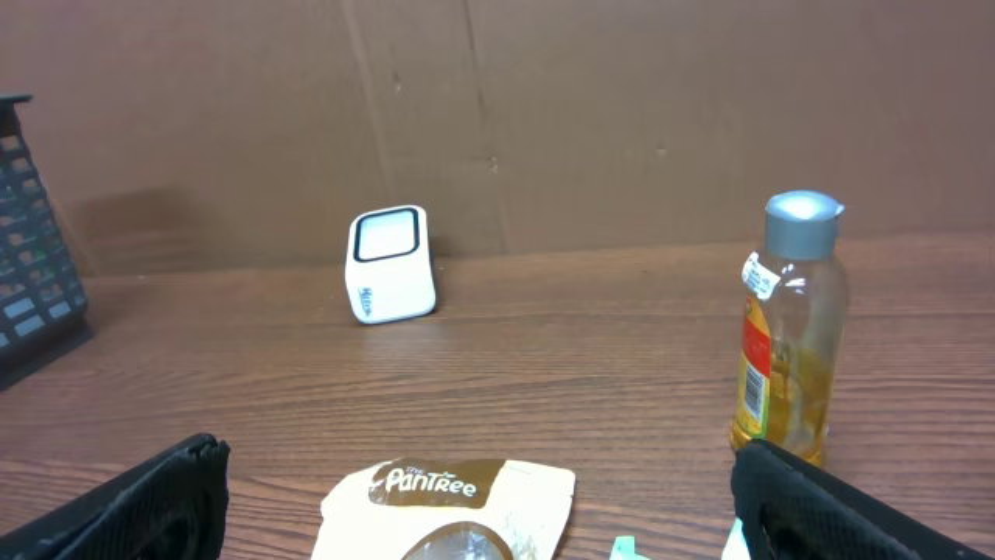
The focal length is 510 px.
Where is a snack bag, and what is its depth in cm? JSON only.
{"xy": [412, 511], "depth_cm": 27.0}
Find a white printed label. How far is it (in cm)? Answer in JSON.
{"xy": [762, 280], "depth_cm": 24.9}
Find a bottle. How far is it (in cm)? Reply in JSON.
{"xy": [793, 271], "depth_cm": 24.1}
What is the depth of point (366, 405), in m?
0.42
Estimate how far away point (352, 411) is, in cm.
41.3
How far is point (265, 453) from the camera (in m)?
0.38
